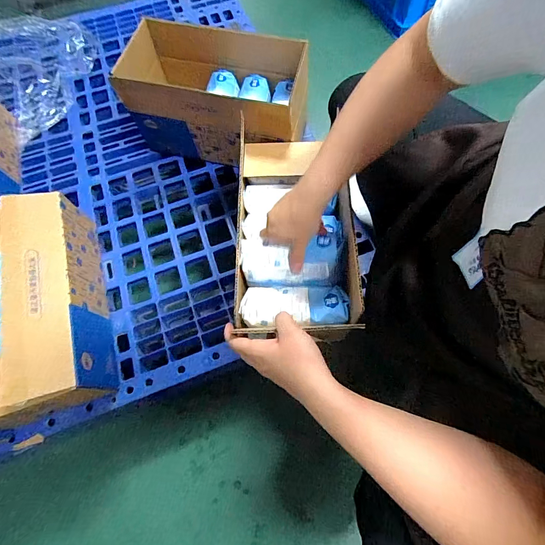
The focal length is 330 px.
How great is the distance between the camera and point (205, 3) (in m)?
0.88

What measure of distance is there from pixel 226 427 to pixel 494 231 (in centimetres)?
60.2

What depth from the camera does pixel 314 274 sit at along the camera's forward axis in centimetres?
48.3

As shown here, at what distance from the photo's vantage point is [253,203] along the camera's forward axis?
553 millimetres

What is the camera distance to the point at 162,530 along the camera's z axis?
626 millimetres

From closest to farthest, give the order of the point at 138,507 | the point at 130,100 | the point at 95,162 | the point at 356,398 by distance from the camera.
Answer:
the point at 356,398
the point at 130,100
the point at 138,507
the point at 95,162

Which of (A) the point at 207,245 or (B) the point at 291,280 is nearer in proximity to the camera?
(B) the point at 291,280

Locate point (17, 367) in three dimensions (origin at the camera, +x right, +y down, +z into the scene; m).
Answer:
(-0.327, 0.118, 0.444)

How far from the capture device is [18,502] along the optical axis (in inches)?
24.73

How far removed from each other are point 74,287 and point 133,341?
13.5cm

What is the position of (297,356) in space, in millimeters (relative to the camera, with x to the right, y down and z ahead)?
(27, 82, 343)

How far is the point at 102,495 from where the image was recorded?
0.64 meters

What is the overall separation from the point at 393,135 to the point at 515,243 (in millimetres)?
188

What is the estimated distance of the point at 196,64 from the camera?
2.129ft

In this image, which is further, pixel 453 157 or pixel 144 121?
pixel 144 121

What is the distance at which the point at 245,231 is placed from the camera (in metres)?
0.54

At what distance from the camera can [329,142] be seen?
365 mm

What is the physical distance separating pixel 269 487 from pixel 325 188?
0.55 meters

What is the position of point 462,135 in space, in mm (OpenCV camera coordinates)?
(272, -197, 443)

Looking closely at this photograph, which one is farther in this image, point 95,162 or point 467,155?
point 95,162

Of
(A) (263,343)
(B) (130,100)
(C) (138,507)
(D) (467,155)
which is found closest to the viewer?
(A) (263,343)

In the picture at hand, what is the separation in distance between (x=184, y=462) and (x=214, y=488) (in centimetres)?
7.1

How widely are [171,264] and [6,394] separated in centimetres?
29.9
